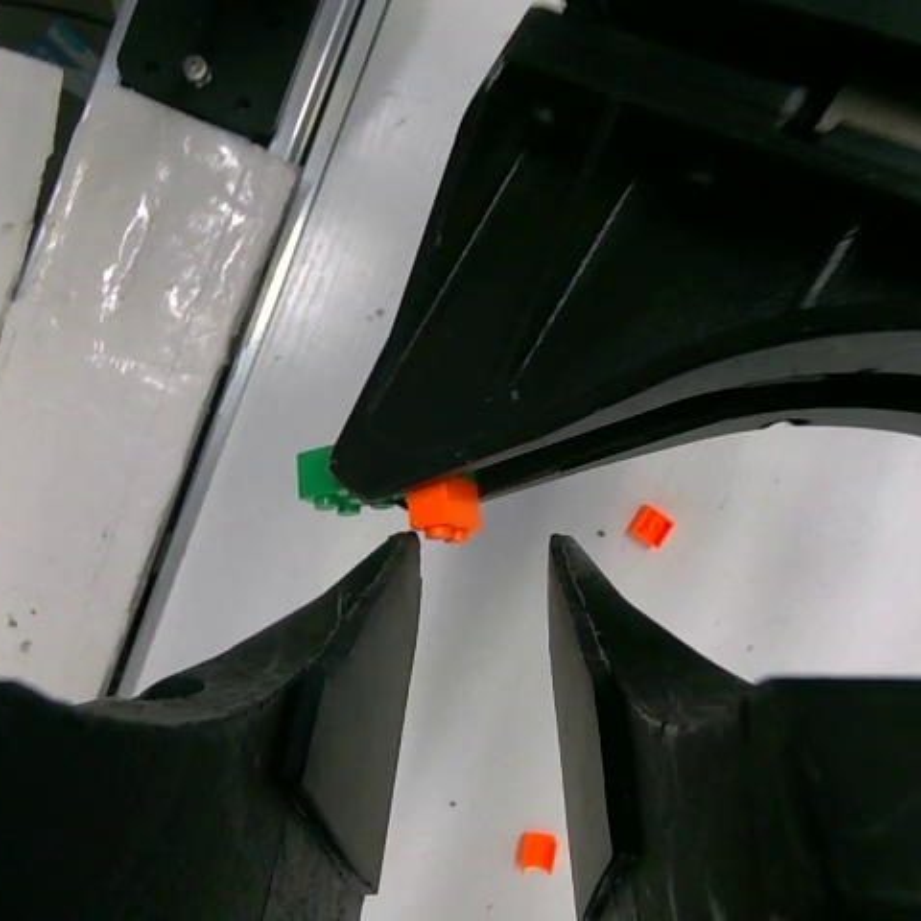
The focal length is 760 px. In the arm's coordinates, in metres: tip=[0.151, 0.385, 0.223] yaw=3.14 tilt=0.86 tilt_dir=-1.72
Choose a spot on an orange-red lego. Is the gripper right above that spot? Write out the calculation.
Orange-red lego: pixel (444, 509)
Going straight down, the gripper lands at: (424, 483)
Gap right in the image ≈ -0.008 m (measured in the arm's xy plane; from this camera angle, the point appears right of the landing spot)
Gap up in the image ≈ 0.009 m (measured in the arm's xy plane; from this camera angle, the point appears below the landing spot)
Image right, in the arm's axes = (cos(yaw), sin(yaw)) = (cos(3.14), sin(3.14)) = (-1.000, 0.002)
Image up, in the arm's axes = (-sin(yaw), cos(yaw)) = (-0.002, -1.000)
Move = gap right × image right + gap up × image up = -0.008 × (-1.000, 0.002) + 0.009 × (-0.002, -1.000) = (0.008, -0.009) m
New position = tip + move = (0.151, 0.385) + (0.008, -0.009) = (0.159, 0.376) m
Length of the move = √(0.008² + (-0.009)²) = 0.012 m
Lined up (within 0.02 m)? 0.012 < 0.02, so yes
